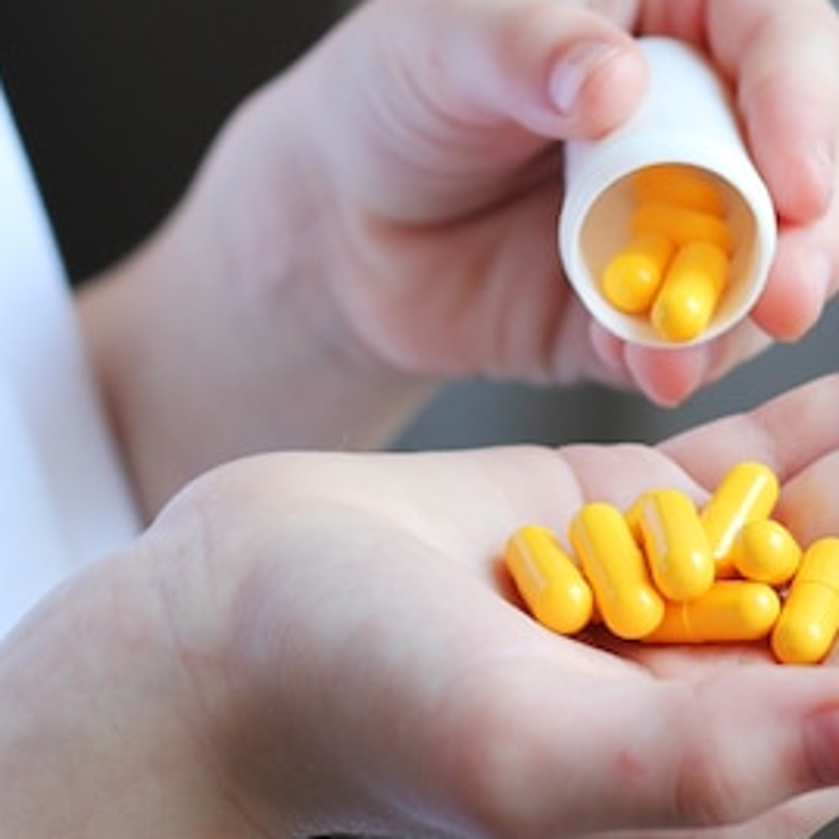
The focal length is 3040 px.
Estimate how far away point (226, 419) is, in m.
0.553
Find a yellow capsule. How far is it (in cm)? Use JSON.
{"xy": [615, 569], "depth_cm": 42.6}
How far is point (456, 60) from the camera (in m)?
0.494
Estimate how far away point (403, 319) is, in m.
0.542
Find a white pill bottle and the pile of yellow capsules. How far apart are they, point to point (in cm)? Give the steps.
White pill bottle: at (665, 141), depth: about 46.6 cm
Pile of yellow capsules: at (690, 572), depth: about 42.8 cm
Gap across the image: about 6.3 cm
Depth gap = 46.6 - 42.8 = 3.8 cm
Straight-line distance = sqrt(gap across the image^2 + depth gap^2) = sqrt(6.3^2 + 3.8^2) = 7.4 cm
